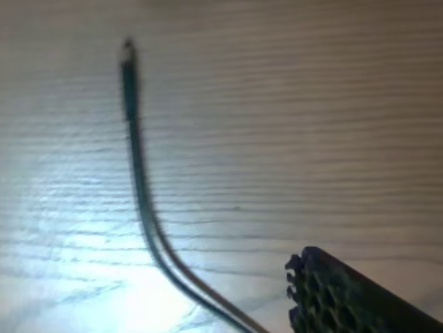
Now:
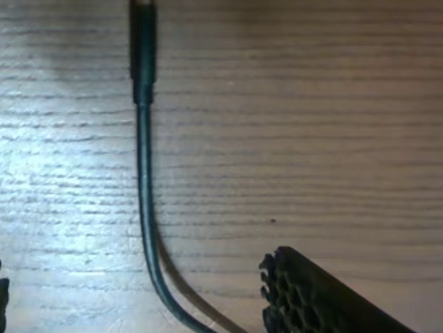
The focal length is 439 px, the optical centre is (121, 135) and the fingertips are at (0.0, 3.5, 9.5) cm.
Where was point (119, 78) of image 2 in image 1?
[120, 109]
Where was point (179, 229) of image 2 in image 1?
[170, 215]
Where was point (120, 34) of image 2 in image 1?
[118, 82]
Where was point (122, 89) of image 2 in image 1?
[121, 116]
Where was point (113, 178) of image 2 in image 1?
[120, 177]
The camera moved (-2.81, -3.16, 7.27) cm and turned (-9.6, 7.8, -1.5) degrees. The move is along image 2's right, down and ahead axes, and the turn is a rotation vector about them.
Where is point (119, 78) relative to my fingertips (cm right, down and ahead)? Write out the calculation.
In image 1: (120, 109)
Lens distortion: small
Corrected for the turn = (120, 109) rotated by (9.6, -7.8, 1.5) degrees = (61, 32)
Disparity in x = 61 - 119 = -58 px
Pixels from centre = 61 - 121 = -60 px
Depth = (focal length × move right - pixels from centre × move ahead) / disparity = (439 × (-2.81) - (-60) × 7.27) / (-58) = (-1233.59 - (-436.2)) / (-58) = -797.39 / (-58) = 13.7 cm
Right of the camera = (x - centre x) × depth / focal length = (119 - 121) × 13.7 / 439 = -0.1 cm
Down from the camera = (y - centre y) × depth / focal length = (78 - 135) × 13.7 / 439 = -1.8 cm
From the fingertips = (right, down, depth) - fingertips = (-0.1, -1.8, 13.7) - (0.0, 3.5, 9.5) = (-0.1, -5.3, 4.2) cm
Between the fingers? no
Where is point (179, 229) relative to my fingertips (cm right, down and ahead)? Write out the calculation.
In image 1: (170, 215)
Lens distortion: small
Corrected for the turn = (170, 215) rotated by (9.6, -7.8, 1.5) degrees = (108, 141)
Disparity in y = 141 - 229 = -88 px
Pixels from centre = 141 - 135 = 6 px
Depth = (focal length × move down - pixels from centre × move ahead) / disparity = (439 × (-3.16) - 6 × 7.27) / (-88) = (-1387.24 - 43.62) / (-88) = -1430.86 / (-88) = 16.3 cm
Right of the camera = (x - centre x) × depth / focal length = (179 - 121) × 16.3 / 439 = 2.2 cm
Down from the camera = (y - centre y) × depth / focal length = (229 - 135) × 16.3 / 439 = 3.5 cm
From the fingertips = (right, down, depth) - fingertips = (2.2, 3.5, 16.3) - (0.0, 3.5, 9.5) = (2.2, 0.0, 6.8) cm
Between the fingers? no
